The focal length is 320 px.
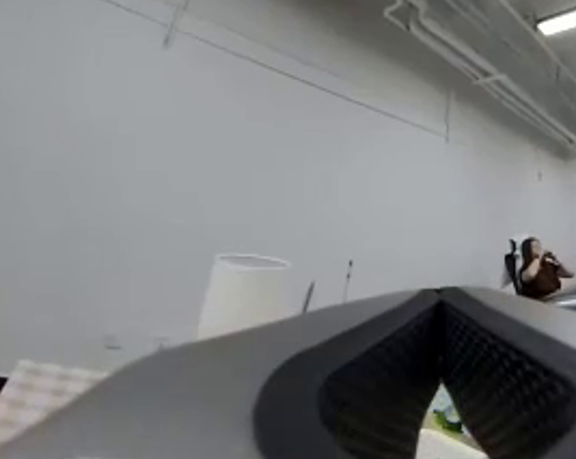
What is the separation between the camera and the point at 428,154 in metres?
2.582

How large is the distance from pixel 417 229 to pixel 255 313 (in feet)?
7.850

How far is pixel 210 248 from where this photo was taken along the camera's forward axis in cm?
199.0

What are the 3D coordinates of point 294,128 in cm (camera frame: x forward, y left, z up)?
(209.1, -1.8, 63.8)

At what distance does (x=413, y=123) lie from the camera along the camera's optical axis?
2.482m

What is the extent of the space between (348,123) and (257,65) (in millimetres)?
748

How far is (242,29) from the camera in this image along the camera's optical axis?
185.0 centimetres

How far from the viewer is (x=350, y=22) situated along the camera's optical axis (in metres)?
2.126

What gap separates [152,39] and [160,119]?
1.417ft

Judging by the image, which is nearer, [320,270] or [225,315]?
[225,315]

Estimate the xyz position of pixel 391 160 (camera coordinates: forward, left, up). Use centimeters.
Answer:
(243.3, -78.1, 52.0)

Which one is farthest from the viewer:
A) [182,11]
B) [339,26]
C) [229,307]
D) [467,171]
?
[467,171]

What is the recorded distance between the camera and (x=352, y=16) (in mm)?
2128

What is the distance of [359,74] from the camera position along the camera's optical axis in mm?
2221

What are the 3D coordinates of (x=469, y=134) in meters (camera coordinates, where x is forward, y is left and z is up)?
(2.773, -1.739, 0.887)

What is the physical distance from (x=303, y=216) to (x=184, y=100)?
39.16 inches

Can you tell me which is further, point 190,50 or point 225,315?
point 190,50

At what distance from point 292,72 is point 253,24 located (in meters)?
0.393

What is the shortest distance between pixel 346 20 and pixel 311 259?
1.758 m

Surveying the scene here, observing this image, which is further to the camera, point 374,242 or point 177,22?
point 374,242

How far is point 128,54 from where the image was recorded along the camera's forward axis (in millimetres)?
1629

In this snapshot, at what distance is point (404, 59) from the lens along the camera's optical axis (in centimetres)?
236.6

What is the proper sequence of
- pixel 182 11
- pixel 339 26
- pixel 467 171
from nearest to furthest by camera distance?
pixel 182 11 < pixel 339 26 < pixel 467 171
